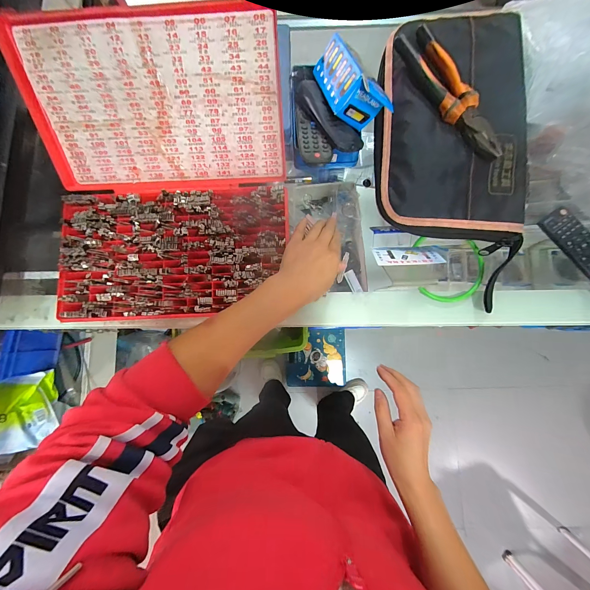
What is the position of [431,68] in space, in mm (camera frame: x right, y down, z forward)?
(182, -303, 348)

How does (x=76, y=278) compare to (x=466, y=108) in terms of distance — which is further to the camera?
(x=76, y=278)

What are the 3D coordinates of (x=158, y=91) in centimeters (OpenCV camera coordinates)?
(-17.4, -25.9, 33.2)

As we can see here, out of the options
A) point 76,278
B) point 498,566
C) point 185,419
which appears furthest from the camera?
point 498,566

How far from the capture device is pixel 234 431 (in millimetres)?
700

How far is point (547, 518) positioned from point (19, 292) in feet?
6.20

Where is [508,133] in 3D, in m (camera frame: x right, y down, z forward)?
(0.279, -0.211, 0.341)

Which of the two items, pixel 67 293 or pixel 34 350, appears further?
pixel 34 350

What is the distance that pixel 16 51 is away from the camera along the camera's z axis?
0.31 m

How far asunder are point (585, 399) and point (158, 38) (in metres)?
1.79

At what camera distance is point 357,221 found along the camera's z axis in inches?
25.60

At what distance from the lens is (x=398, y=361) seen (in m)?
1.28

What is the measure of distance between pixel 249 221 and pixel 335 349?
0.96 metres

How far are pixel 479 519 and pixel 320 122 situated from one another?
1.61m

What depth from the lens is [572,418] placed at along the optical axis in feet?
3.85

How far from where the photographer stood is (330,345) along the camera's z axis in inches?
48.08

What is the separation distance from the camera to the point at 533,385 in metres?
1.27

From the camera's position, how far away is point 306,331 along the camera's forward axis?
0.89m

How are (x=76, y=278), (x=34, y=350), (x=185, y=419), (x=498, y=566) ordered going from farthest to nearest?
1. (x=498, y=566)
2. (x=34, y=350)
3. (x=76, y=278)
4. (x=185, y=419)

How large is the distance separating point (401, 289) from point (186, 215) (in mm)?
332

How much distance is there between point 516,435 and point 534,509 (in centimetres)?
41.6

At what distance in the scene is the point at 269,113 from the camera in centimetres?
34.7

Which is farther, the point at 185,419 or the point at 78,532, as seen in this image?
the point at 185,419
